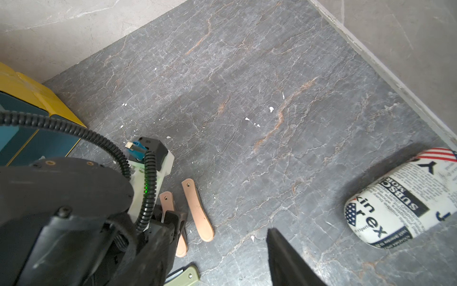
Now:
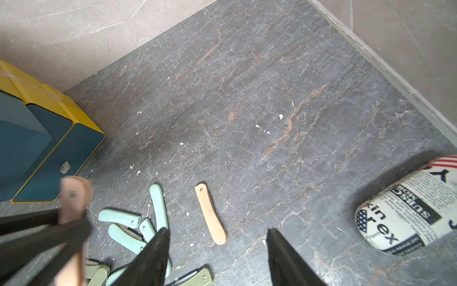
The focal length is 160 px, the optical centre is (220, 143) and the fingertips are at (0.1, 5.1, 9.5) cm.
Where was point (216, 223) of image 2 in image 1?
[203, 219]
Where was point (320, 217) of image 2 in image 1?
[310, 211]
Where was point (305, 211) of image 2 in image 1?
[294, 206]
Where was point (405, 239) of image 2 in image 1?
[393, 232]
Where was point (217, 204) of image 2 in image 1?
[205, 200]
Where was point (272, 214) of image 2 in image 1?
[261, 209]
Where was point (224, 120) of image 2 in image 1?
[213, 113]
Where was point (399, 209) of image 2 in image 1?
[388, 201]
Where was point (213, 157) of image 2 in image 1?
[201, 151]
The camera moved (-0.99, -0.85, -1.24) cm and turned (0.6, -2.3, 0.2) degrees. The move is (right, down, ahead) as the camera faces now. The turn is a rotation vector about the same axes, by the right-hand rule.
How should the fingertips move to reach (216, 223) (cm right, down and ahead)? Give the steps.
In image 1: (203, 219)
Lens distortion: small
Corrected for the turn = (203, 219) rotated by (-0.6, 2.3, -0.2) degrees = (210, 221)
Parallax in x = 210 - 216 = -6 px, too small to triangulate
Depth by eye ~ 27.3 cm
Right of the camera ~ -0.7 cm
Down from the camera ~ 12.7 cm
Offset = (right, down, depth) - fingertips = (-0.7, 12.7, 27.3) - (0.1, 5.1, 9.5) = (-0.8, 7.6, 17.8) cm
If I closed now, would that point be between the fingertips? no
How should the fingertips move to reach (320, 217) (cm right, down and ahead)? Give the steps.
In image 1: (310, 211)
Lens distortion: small
Corrected for the turn = (310, 211) rotated by (-0.6, 2.3, -0.2) degrees = (319, 214)
Parallax in y = 214 - 217 = -3 px, too small to triangulate
Depth by eye ~ 24.6 cm
Right of the camera ~ 15.6 cm
Down from the camera ~ 10.6 cm
Offset = (right, down, depth) - fingertips = (15.6, 10.6, 24.6) - (0.1, 5.1, 9.5) = (15.5, 5.5, 15.1) cm
If I closed now, would that point be between the fingertips? no
